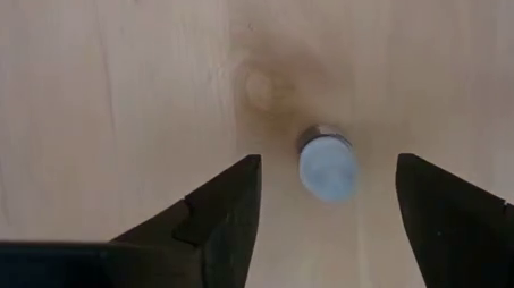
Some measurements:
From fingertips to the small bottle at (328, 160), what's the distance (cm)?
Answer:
I'd put it at 0.6 centimeters.
